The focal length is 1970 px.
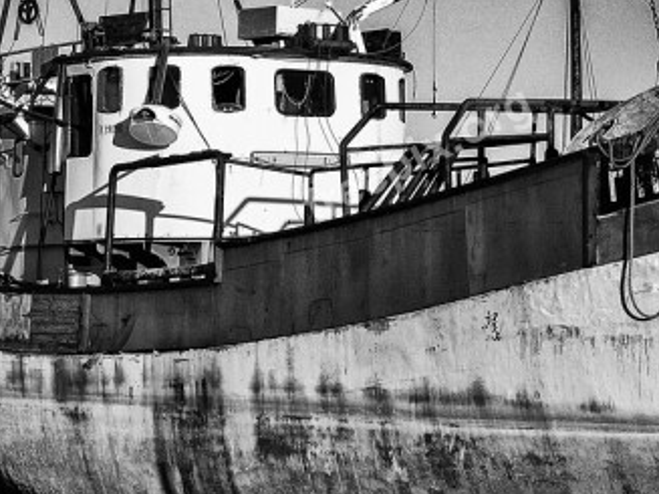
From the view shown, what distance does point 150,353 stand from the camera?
2082cm

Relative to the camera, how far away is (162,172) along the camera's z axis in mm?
23556

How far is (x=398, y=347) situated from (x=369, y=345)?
374mm

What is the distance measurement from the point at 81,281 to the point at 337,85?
3.97 meters

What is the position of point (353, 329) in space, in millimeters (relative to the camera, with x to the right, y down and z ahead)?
(222, 754, 18056)

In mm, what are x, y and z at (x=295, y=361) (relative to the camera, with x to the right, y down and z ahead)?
(-323, 1090, 18819)

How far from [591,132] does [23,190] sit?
35.1 ft

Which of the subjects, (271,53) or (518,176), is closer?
(518,176)

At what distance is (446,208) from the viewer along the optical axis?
1720cm

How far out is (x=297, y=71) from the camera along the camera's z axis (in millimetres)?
24243

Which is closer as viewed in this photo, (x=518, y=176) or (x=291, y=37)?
(x=518, y=176)

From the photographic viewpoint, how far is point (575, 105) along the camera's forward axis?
66.2ft

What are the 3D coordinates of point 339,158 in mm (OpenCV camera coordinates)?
(119, -1041, 23206)

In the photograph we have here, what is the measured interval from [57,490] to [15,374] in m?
1.44

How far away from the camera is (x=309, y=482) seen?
18937 millimetres

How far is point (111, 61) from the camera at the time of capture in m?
24.2

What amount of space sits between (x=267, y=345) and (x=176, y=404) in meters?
1.70

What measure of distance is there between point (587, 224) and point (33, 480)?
9783 mm

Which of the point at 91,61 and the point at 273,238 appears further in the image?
the point at 91,61

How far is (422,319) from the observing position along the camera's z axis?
17.3 metres

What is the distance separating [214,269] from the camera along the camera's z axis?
65.6 ft
